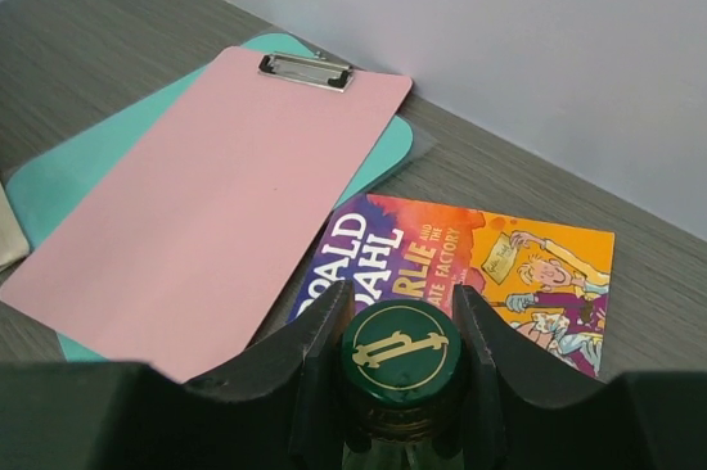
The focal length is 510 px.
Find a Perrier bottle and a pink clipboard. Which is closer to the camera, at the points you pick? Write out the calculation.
Perrier bottle: pixel (404, 376), depth ≈ 10.3 cm
Pink clipboard: pixel (163, 271), depth ≈ 36.7 cm
Comparison: 10.3 < 36.7
Closer: Perrier bottle
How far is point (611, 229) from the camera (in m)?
0.35
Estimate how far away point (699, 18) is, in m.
0.24
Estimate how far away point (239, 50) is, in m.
0.50
